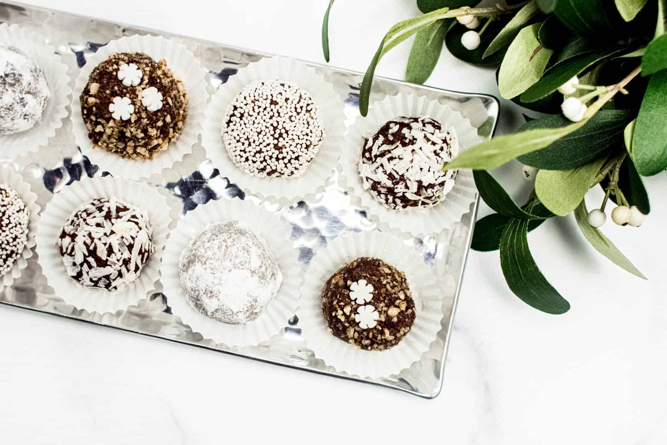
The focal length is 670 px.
Question: The chocolate truffle ball @ (x=134, y=106) is how far from the camera?
A) 0.130m
B) 0.241m
Answer: B) 0.241m

Question: need width of the white fluted paper liner @ (x=323, y=105)
A) 0.013m
B) 0.007m
C) 0.027m
D) 0.055m
Answer: D) 0.055m

Question: Between the chocolate truffle ball @ (x=134, y=106) and the plant stem @ (x=611, y=92), how far is it?
A) 0.081m
B) 0.041m
C) 0.159m
Answer: C) 0.159m

Question: I need the width of the chocolate truffle ball @ (x=134, y=106).
A) 0.039m
B) 0.009m
C) 0.080m
D) 0.019m
Answer: A) 0.039m

Question: What's the plant stem @ (x=611, y=92)'s width, in m?
Answer: 0.003m

Question: will need to grip the powdered sugar coated ball @ (x=229, y=272), how wide is it
A) 0.020m
B) 0.035m
Answer: B) 0.035m

Question: whats closer to the camera the plant stem @ (x=611, y=92) or the white fluted paper liner @ (x=323, y=105)
A) the plant stem
B) the white fluted paper liner
Answer: A) the plant stem

